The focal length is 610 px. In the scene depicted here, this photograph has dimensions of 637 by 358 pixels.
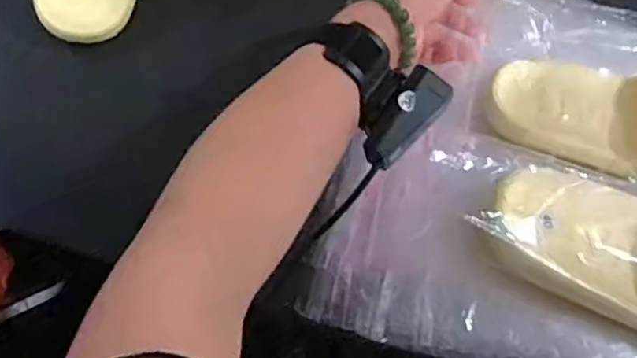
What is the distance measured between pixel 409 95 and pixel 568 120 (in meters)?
0.17

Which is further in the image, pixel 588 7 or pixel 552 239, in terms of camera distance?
pixel 588 7

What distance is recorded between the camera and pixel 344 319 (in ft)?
1.47

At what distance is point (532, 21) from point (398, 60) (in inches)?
6.36

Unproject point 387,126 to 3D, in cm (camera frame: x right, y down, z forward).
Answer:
(4.5, -3.5, 39.2)

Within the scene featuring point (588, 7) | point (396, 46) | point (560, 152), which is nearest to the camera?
point (396, 46)

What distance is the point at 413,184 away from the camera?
47.7 cm

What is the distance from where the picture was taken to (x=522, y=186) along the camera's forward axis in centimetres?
44.2

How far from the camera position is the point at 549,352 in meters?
0.43

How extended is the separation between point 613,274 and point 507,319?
8.2 centimetres

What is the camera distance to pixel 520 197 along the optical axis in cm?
44.3

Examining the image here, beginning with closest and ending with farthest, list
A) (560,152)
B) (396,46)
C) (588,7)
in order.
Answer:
1. (396,46)
2. (560,152)
3. (588,7)

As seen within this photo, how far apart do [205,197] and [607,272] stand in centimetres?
28.9

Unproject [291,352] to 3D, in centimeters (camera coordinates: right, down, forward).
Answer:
(-2.3, 16.3, 61.4)

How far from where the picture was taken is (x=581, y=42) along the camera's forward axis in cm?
51.5

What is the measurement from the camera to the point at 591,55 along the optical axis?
512 millimetres

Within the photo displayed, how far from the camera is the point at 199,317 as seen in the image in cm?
32.4

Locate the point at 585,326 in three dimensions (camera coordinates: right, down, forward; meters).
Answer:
(0.186, 0.100, 0.428)

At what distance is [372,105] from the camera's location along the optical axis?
1.273 ft

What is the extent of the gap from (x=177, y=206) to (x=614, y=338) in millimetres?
308

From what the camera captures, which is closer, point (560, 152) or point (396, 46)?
point (396, 46)
